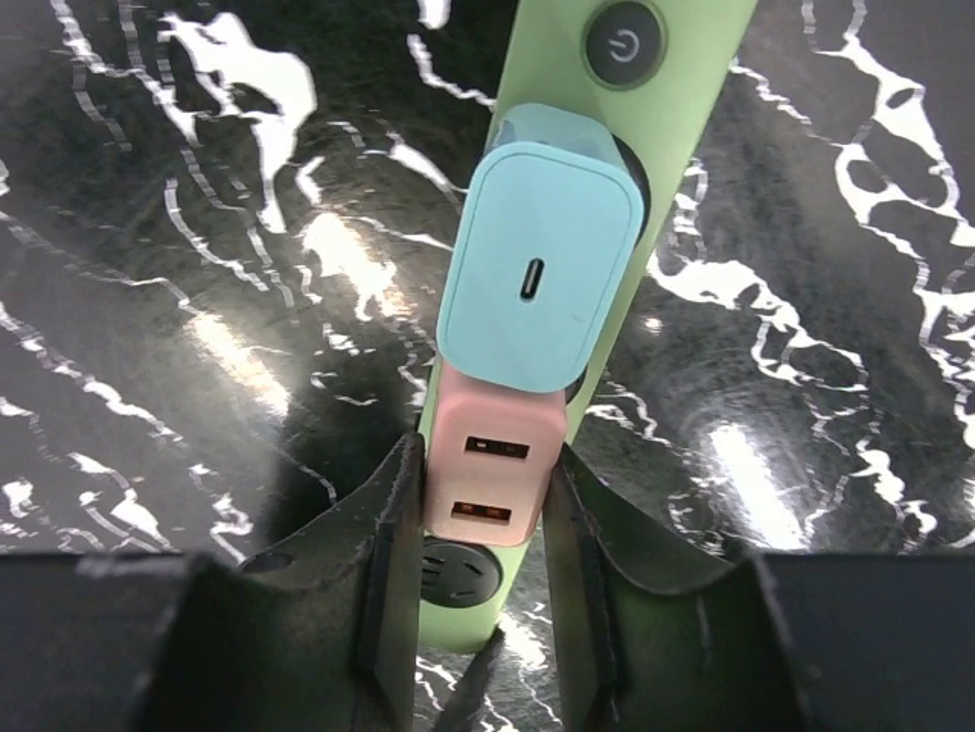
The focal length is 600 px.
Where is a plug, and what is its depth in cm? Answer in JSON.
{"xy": [495, 435], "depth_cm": 12.1}
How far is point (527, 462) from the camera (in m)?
0.125
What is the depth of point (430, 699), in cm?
31.6
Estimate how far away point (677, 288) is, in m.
0.182
